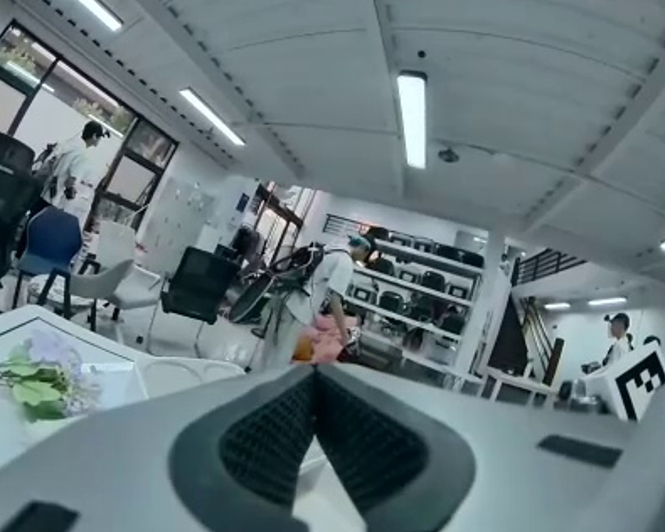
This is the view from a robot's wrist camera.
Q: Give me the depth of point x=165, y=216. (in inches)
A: 141.0 inches
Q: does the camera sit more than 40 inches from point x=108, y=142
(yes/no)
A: Yes
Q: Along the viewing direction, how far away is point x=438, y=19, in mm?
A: 1154 millimeters
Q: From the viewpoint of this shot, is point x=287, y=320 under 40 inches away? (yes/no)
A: No
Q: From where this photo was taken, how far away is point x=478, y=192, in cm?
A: 308.9 centimeters
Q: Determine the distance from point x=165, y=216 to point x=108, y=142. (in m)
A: 1.460 meters
